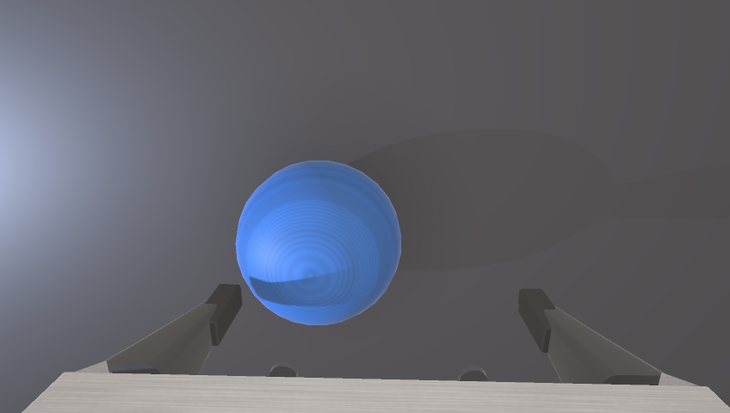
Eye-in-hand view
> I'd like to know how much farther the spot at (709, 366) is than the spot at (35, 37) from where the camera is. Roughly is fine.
approx. 35 mm
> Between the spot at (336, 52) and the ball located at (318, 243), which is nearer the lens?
the ball located at (318, 243)
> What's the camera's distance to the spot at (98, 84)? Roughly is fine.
approx. 162 mm
